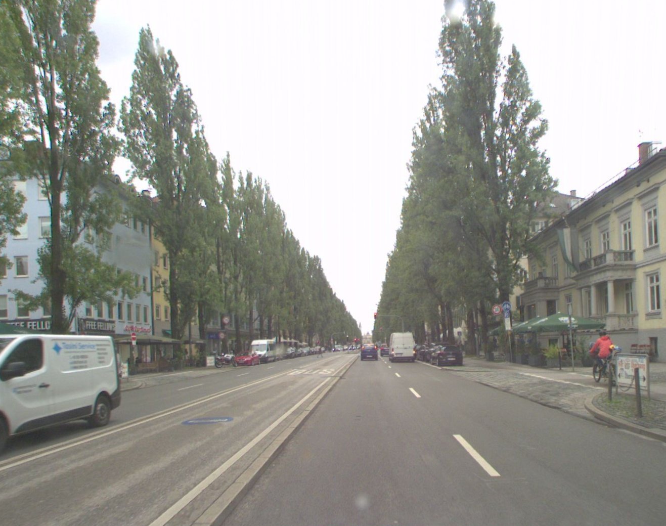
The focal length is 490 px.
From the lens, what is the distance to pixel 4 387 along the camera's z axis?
7.78 metres

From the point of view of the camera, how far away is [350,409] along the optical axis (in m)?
11.1

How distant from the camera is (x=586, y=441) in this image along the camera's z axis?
6807 mm

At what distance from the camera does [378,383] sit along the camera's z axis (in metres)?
18.6

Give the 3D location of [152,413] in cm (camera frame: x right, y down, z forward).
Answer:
(-453, 374, 1213)

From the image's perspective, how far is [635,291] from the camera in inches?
1127

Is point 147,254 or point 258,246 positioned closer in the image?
point 147,254

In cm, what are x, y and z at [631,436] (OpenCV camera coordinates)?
(469, 266, 712)

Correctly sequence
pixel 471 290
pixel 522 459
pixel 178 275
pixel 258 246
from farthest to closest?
pixel 258 246 > pixel 178 275 > pixel 471 290 > pixel 522 459

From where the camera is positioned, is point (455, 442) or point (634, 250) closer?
point (455, 442)

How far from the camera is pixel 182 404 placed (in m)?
13.0

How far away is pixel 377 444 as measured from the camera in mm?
7030

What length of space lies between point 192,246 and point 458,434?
124ft

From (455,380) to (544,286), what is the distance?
25.0m

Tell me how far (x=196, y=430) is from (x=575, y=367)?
67.9 feet

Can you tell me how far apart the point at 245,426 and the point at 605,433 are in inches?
243

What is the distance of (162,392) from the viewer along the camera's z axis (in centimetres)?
1947

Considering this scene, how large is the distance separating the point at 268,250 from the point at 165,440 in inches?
2550

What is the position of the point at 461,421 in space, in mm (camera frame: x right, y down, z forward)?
(2477, 3009, 8982)

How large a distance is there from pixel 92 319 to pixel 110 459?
3815 centimetres

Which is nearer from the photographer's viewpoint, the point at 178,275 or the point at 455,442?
the point at 455,442

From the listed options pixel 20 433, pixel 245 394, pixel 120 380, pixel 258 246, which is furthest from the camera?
pixel 258 246

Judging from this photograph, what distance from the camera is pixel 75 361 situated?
9683mm
